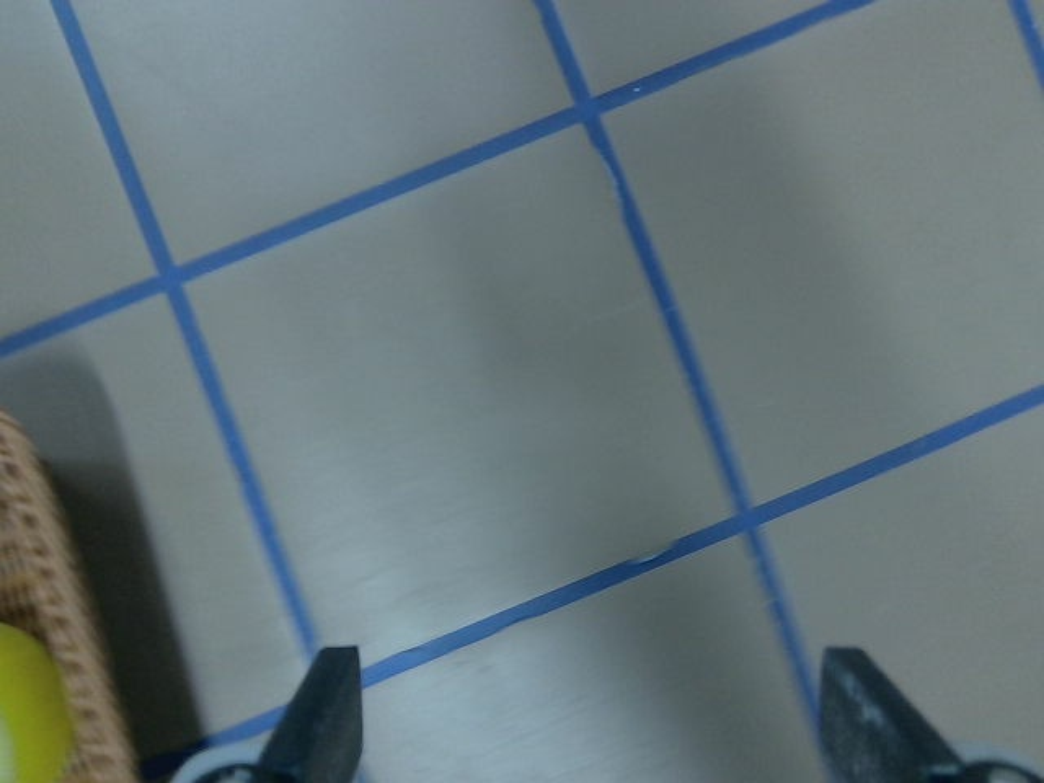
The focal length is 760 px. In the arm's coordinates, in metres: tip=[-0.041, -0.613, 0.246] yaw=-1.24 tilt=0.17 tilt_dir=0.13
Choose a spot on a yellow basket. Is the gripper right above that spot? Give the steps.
Yellow basket: pixel (44, 599)
Going straight down, the gripper lands at: (539, 523)
Error right in the picture ≈ -0.234 m
Error up in the picture ≈ -0.024 m
Picture right, in the arm's axes = (cos(yaw), sin(yaw)) = (cos(-1.24), sin(-1.24)) = (0.325, -0.946)
Picture up, in the arm's axes = (-sin(yaw), cos(yaw)) = (0.946, 0.325)
Move = error right × picture right + error up × picture up = -0.234 × (0.325, -0.946) + (-0.024) × (0.946, 0.325) = (-0.099, 0.214) m
Target = tip + move = (-0.041, -0.613) + (-0.099, 0.214) = (-0.140, -0.399) m
Distance to move = √((-0.099)² + 0.214²) = 0.236 m
Lined up (within 0.02 m)? 0.236 ≥ 0.02, so no
